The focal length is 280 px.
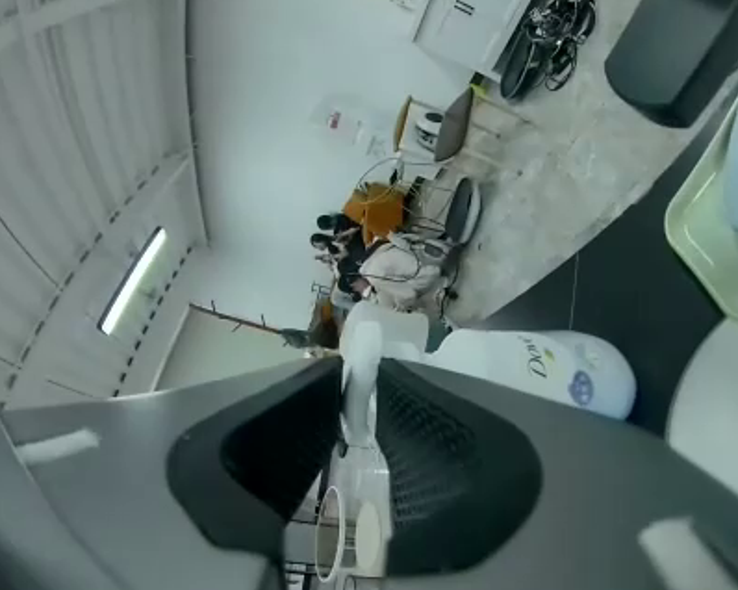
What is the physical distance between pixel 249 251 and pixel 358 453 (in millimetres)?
3183

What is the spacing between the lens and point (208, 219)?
12.025 ft

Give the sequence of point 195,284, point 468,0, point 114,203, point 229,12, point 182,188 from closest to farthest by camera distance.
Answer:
point 468,0
point 229,12
point 114,203
point 182,188
point 195,284

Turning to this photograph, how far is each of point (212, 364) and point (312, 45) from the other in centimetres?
413.5

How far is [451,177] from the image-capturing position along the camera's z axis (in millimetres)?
2128

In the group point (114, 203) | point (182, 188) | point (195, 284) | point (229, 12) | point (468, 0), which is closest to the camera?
point (468, 0)

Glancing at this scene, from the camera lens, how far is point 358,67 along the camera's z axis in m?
1.824

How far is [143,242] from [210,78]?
1940 millimetres

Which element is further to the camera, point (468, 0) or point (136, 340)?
point (136, 340)

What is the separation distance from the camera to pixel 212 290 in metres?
4.019

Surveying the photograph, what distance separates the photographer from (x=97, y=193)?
162.5 centimetres

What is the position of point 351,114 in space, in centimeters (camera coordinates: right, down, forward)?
(-15.1, -156.5, 211.6)

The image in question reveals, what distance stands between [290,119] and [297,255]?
218.7 centimetres

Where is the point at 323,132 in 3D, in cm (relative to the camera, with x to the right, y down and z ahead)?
(-40.1, -140.1, 215.9)

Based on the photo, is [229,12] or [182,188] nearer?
[229,12]

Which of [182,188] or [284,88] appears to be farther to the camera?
[182,188]

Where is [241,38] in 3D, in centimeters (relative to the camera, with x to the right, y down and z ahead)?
(-110.0, -210.8, 160.8)

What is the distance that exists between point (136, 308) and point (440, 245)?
3557 mm

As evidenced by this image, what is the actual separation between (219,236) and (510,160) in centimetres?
406.2

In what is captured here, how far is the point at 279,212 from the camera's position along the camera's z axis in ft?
11.141

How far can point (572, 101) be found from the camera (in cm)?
94.2

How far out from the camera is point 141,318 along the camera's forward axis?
10.345ft

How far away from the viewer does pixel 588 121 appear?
2.833ft
